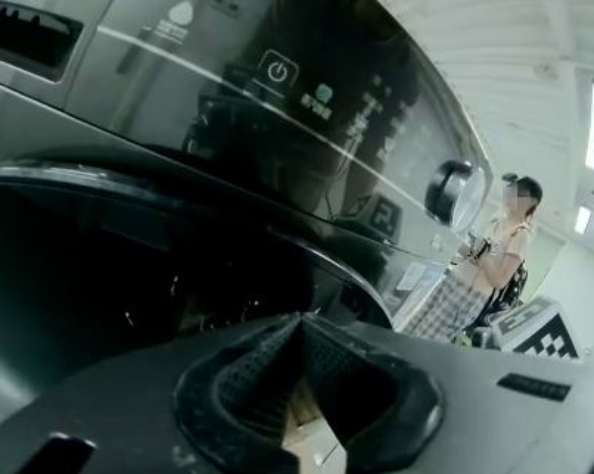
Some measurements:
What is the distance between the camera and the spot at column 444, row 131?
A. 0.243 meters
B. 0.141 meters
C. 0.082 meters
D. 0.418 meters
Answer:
B.
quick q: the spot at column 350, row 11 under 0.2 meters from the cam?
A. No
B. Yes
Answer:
B.
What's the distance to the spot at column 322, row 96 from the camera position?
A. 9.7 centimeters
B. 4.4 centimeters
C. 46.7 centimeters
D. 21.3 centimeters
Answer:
A.
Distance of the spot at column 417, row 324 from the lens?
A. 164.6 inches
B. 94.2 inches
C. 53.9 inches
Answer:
C.
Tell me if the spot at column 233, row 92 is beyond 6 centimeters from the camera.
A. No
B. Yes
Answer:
B.
